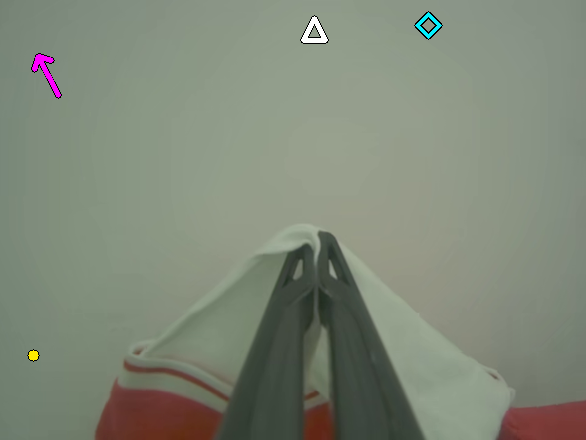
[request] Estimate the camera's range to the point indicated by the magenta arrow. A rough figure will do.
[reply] 18 centimetres.
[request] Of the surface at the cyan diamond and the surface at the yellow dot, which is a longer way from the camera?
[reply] The surface at the cyan diamond.
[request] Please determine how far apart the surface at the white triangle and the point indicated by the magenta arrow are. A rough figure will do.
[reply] 22 centimetres.
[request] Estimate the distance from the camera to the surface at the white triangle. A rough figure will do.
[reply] 28 centimetres.
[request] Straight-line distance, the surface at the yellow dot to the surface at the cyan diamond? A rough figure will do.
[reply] 46 centimetres.
